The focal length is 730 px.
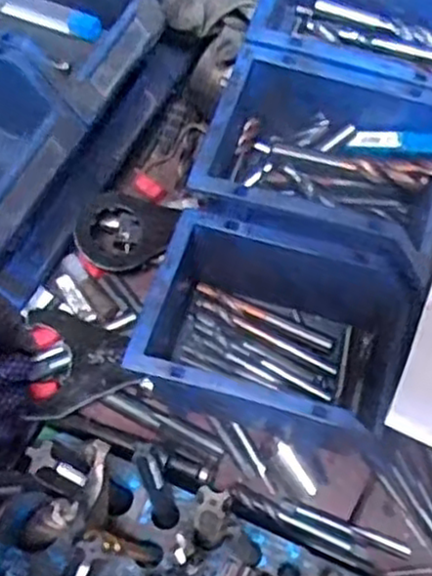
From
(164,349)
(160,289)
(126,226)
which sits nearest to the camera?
(160,289)

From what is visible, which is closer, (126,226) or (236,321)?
(236,321)

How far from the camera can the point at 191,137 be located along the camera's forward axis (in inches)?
22.20

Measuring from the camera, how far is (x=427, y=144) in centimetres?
44.6

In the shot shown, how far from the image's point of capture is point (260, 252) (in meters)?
0.428

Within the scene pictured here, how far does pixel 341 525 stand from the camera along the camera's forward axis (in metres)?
0.435

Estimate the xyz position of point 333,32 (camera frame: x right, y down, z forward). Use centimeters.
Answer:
(7.8, -17.0, 50.6)

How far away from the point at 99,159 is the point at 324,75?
165 millimetres

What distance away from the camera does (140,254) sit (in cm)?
49.3

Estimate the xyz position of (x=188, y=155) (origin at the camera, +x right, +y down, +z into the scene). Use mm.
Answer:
(-22, -99, 558)

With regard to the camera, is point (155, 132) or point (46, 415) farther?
point (155, 132)

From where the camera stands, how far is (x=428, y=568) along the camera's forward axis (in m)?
0.428

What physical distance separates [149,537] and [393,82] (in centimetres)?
29.3

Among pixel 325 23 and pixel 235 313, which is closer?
pixel 235 313

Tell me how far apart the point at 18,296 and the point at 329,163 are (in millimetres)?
212

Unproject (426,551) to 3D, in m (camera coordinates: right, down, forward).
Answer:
(0.124, 0.156, 0.432)

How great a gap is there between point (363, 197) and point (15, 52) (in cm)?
22.5

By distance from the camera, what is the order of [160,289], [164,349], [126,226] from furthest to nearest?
[126,226] → [164,349] → [160,289]

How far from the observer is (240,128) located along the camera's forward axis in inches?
18.95

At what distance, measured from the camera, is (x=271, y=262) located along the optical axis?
0.434 meters

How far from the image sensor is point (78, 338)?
461 millimetres

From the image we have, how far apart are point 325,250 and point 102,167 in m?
0.180

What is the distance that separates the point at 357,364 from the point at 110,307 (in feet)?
0.547
